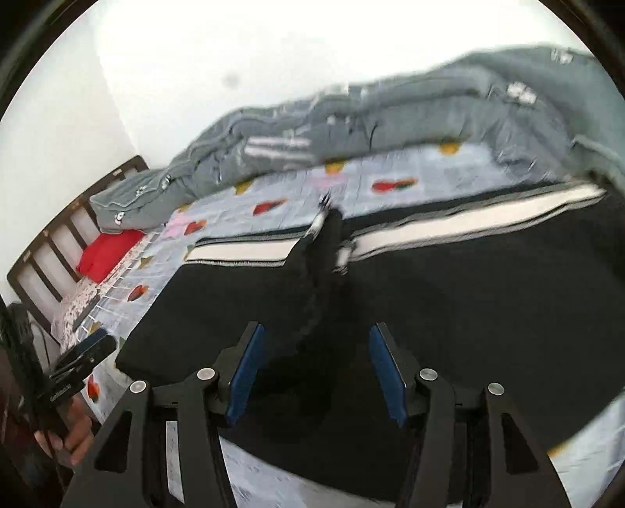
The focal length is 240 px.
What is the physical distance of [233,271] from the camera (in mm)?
285

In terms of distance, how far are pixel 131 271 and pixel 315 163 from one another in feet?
1.834

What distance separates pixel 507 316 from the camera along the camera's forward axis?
13.6cm

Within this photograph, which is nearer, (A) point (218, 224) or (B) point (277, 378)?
(B) point (277, 378)

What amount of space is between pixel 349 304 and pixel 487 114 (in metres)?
0.436

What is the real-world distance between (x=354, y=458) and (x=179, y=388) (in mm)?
115

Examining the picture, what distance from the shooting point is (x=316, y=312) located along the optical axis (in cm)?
20.2

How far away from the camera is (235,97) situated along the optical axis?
0.690 m

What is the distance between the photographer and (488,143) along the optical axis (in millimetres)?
330

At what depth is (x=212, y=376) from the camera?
72mm

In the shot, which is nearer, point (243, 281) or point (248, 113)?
point (243, 281)

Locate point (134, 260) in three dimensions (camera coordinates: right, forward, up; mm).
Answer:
(-561, 585, 17)

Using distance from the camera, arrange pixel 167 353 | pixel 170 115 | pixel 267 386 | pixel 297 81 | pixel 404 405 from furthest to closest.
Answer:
pixel 170 115, pixel 297 81, pixel 167 353, pixel 267 386, pixel 404 405

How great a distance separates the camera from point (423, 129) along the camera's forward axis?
1.221 ft

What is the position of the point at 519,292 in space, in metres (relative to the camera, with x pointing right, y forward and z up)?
(0.164, 0.143, -0.021)

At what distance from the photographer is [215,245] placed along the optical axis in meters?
0.341

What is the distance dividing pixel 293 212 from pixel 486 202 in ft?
0.989
